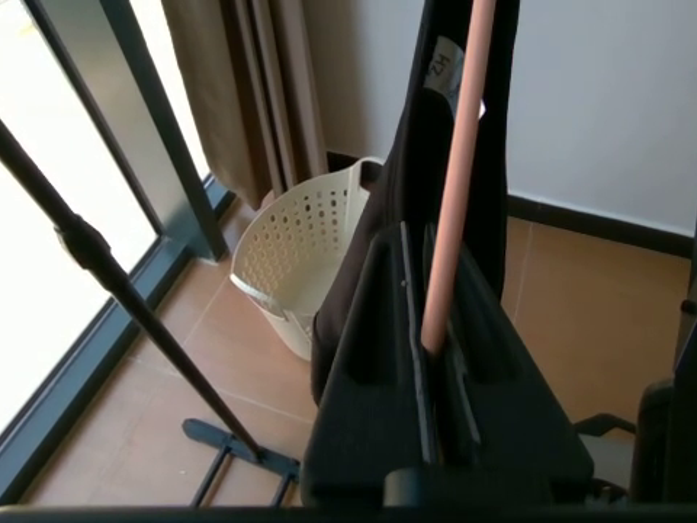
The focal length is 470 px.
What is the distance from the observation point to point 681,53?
37.62 inches

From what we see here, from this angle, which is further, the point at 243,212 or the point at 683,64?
the point at 243,212

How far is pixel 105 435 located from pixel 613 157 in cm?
146.4

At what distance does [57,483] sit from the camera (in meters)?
1.083

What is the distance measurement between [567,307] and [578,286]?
0.088 meters

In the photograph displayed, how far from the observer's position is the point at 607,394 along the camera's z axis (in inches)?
44.19

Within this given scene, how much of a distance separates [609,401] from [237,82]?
1201 millimetres

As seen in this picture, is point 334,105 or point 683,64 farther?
point 334,105

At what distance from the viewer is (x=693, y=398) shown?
307 mm

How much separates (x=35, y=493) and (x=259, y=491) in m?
0.495

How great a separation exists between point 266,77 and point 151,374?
2.624 feet

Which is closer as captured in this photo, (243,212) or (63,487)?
(63,487)

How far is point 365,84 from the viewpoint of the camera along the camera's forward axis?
4.370ft

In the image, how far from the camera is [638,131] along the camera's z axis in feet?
3.691

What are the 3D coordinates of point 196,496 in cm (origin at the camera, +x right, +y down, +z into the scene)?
(-33.0, 51.3, 104.0)

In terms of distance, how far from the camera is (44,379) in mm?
1197

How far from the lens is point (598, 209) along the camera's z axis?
1352mm

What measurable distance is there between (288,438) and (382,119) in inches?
36.40

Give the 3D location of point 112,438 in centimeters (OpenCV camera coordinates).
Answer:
(-55.5, 41.7, 113.8)

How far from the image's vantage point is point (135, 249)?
1386mm

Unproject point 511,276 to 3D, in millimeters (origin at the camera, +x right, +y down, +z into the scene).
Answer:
(480, 44, 1346)
